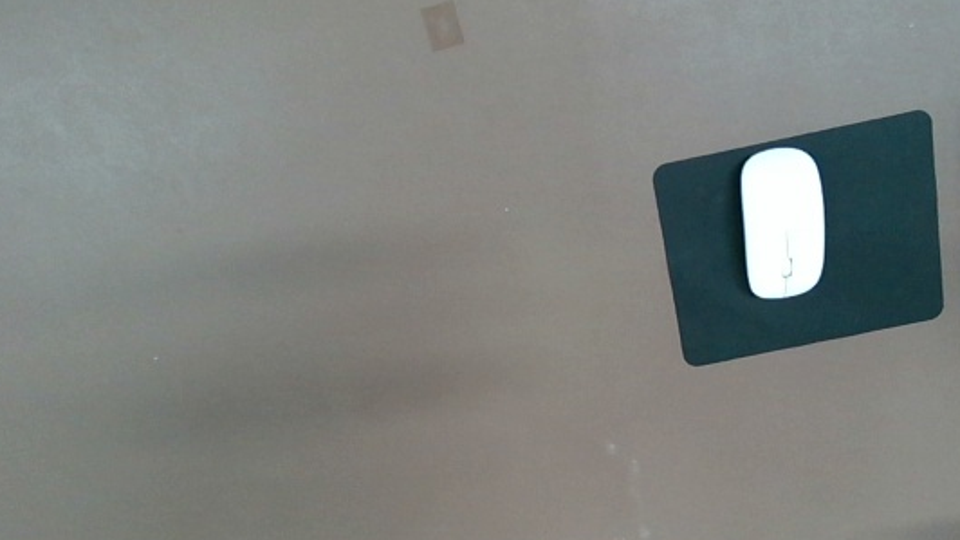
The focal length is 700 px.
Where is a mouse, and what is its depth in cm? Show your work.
Pixel: (784, 223)
Opposite edges: (779, 149), (788, 296)
Span in the image = sqrt((788 - 779)^2 + (296 - 149)^2) = 147 px
Real span: about 11.1 cm
Distance = focal length * real span / span in the image = 700 * 11.1 / 147 = 52.9 cm
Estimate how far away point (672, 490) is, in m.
0.59
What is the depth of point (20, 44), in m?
0.49
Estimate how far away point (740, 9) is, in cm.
48.7
